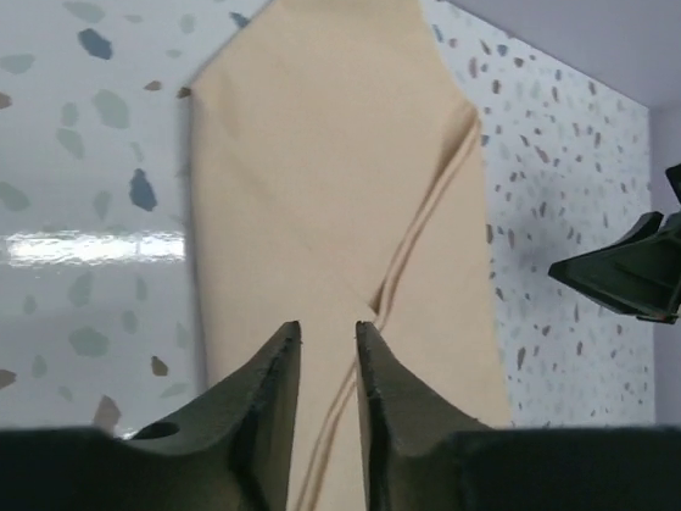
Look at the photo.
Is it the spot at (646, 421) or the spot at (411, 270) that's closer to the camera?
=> The spot at (411, 270).
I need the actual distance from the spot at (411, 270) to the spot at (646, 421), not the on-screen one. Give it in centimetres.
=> About 61.2 centimeters.
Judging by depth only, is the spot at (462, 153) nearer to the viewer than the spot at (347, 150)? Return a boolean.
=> False
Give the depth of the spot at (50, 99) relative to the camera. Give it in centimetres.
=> About 21.7 centimeters.
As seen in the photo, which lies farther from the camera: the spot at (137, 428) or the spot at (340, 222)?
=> The spot at (340, 222).
